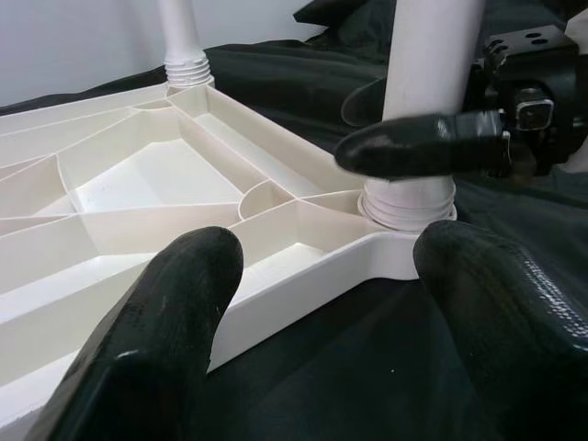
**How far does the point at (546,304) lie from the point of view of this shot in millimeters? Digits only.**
59

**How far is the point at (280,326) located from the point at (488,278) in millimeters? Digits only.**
87

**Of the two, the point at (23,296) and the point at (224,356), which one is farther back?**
point at (23,296)

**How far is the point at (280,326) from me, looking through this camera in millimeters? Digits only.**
140

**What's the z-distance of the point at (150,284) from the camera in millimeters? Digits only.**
66

